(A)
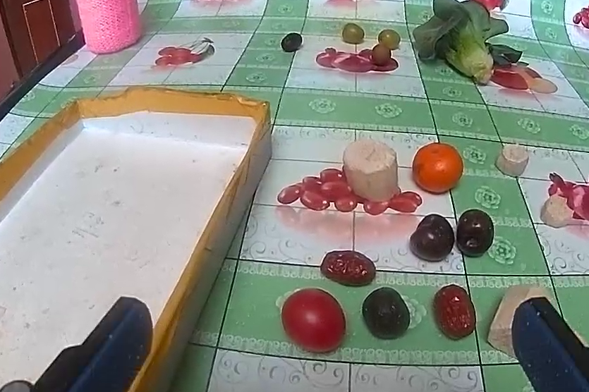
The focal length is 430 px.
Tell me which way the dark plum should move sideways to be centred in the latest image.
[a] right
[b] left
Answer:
[b]
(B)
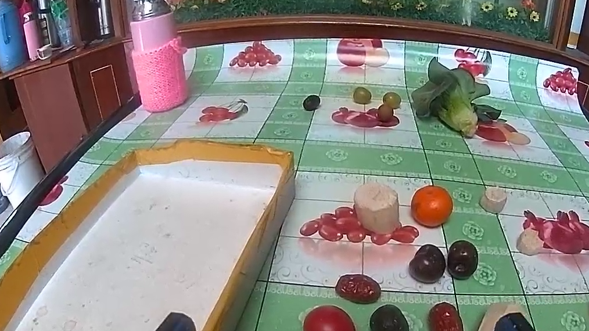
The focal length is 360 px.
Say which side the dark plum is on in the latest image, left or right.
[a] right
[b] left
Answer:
[a]
